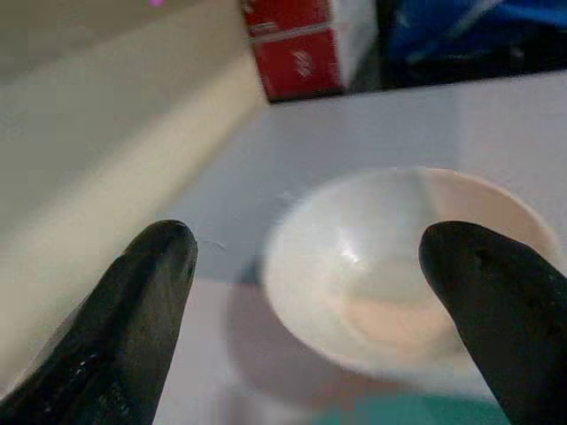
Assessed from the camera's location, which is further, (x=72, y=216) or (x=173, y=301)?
(x=72, y=216)

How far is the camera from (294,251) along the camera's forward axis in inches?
9.83

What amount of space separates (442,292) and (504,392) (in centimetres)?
2.5

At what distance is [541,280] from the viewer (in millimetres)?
66

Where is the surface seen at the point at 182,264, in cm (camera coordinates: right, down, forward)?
(-2.5, 1.4, 8.8)

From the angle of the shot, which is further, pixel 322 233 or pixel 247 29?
pixel 247 29

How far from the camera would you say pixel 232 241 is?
0.343m

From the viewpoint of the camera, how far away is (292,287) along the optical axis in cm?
23.9

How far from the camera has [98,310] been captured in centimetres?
6.1

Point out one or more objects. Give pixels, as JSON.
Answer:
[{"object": "white bowl", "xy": [399, 266]}]

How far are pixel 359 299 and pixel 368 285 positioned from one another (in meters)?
0.013

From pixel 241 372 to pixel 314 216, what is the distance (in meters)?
0.115

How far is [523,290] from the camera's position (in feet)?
0.214

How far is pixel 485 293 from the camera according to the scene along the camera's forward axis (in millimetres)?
74

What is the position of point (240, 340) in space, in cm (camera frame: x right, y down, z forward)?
(-2.9, 9.1, 24.8)

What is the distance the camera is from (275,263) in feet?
0.783

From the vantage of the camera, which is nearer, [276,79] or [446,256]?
[446,256]
